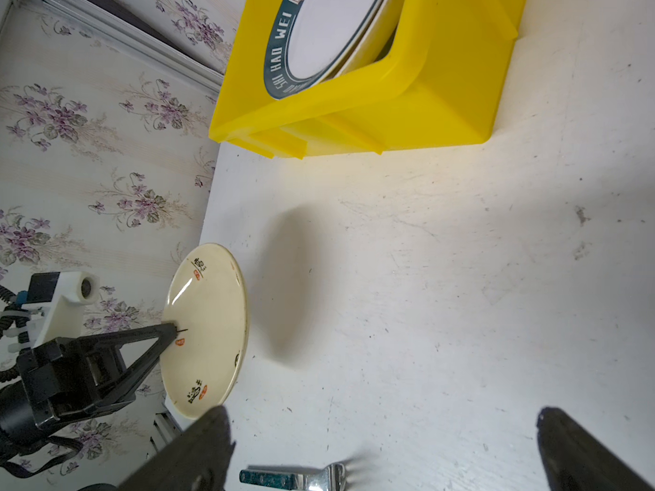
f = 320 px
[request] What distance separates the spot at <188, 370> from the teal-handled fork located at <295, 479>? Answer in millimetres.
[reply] Roughly 146 millimetres
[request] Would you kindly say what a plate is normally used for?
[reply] A plate is normally used for serving or holding food.
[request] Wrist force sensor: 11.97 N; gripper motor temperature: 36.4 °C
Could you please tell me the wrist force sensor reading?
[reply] 11.97 N
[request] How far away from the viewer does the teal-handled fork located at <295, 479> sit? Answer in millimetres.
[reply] Roughly 287 millimetres
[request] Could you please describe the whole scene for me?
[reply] A black robotic gripper on the left is holding a cream plate above a white, slightly marked surface. A yellow plastic bin with round white dishware inside sits at the top, and a utensil with a teal handle lies near the bottom. Floral wallpaper covers the wall on the left.
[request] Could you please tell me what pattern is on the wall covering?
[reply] The wall covering has a pattern of purple flowers on a pale background.
